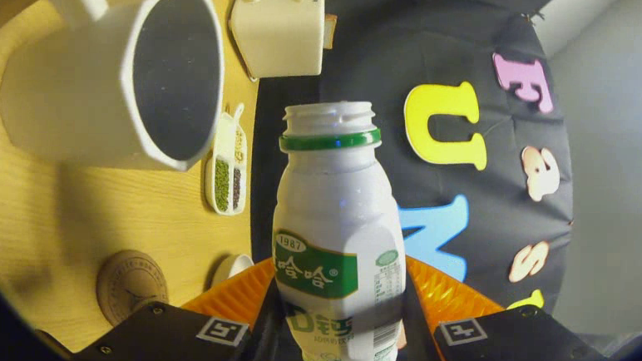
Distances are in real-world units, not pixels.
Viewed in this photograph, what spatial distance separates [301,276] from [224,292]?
0.04 m

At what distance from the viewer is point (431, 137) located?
0.79 metres

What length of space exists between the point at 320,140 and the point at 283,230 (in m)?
0.04

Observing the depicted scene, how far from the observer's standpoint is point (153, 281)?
200mm

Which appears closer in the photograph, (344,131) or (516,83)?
(344,131)

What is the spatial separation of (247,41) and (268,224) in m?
0.53

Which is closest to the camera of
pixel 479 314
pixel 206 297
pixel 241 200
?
pixel 479 314

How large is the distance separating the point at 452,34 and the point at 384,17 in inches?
11.32

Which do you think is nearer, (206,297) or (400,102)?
(206,297)

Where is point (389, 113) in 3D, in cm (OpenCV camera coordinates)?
(20.7, -23.1, 78.5)

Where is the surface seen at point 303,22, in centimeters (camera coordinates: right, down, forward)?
(-3.5, -29.6, 38.1)

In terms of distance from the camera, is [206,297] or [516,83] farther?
[516,83]

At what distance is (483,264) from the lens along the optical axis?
0.75 m

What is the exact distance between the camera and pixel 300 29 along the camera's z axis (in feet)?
1.29

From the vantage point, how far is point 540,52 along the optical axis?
0.86 meters

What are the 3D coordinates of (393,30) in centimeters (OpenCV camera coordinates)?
(25.4, -61.5, 81.3)

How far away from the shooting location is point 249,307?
99 mm

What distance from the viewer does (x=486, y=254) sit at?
0.75 metres

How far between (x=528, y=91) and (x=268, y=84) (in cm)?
103.1

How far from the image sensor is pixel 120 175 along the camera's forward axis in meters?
0.18

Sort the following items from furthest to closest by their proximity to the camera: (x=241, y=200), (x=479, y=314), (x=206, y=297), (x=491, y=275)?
(x=491, y=275) > (x=241, y=200) > (x=206, y=297) > (x=479, y=314)

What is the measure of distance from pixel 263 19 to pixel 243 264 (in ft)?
1.50

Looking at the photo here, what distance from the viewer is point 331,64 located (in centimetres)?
79.0
